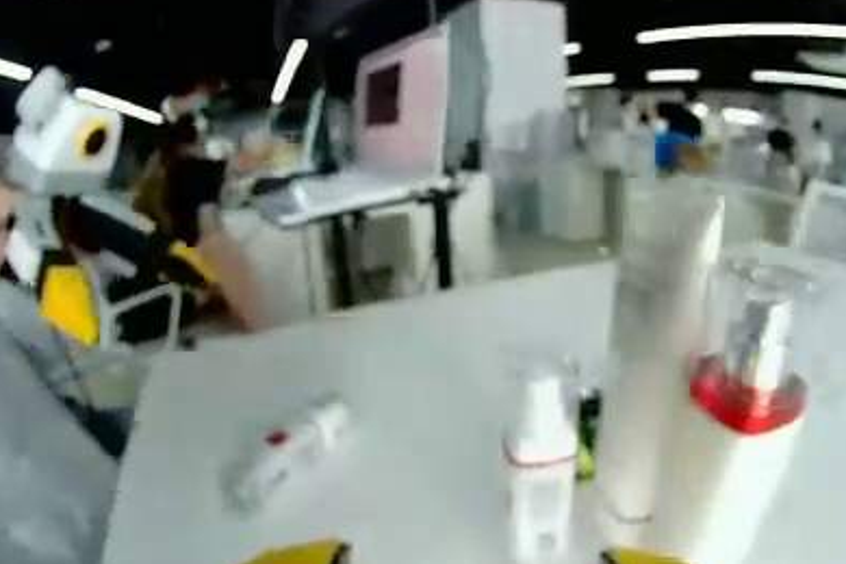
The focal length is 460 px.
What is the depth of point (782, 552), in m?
0.201
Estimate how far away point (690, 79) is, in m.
4.036
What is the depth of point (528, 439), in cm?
17.5
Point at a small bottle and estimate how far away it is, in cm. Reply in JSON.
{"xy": [541, 441], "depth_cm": 17.3}
